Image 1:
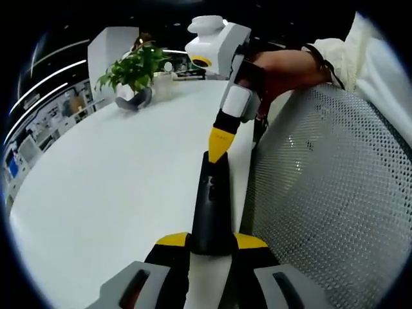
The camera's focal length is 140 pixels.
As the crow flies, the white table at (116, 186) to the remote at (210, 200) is 155 millimeters.
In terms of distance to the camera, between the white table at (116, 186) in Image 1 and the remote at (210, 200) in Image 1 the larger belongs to the white table.
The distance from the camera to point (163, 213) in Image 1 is 146 millimeters.
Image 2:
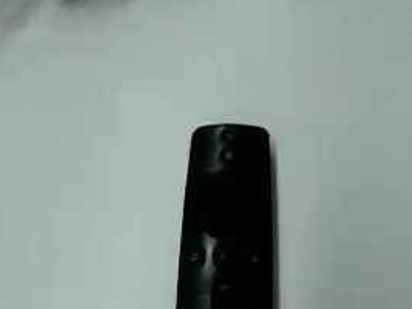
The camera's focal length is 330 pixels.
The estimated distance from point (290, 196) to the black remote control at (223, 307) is 68 millimeters.
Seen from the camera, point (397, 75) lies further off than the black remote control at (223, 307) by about 94 millimeters.
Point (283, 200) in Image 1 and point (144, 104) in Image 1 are 616 millimeters apart.
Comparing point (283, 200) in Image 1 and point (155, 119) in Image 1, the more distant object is point (155, 119) in Image 1.
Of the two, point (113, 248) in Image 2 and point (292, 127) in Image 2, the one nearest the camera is point (113, 248) in Image 2.
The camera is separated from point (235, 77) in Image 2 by 205 millimeters.
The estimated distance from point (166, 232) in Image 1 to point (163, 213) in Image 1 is 24 millimeters.
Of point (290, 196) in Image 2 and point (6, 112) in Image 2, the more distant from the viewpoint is point (6, 112) in Image 2.
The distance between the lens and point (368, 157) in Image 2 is 165 millimeters.
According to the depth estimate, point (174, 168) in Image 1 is 206 millimeters from the camera.
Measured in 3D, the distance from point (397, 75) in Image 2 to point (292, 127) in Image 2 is 98 millimeters.
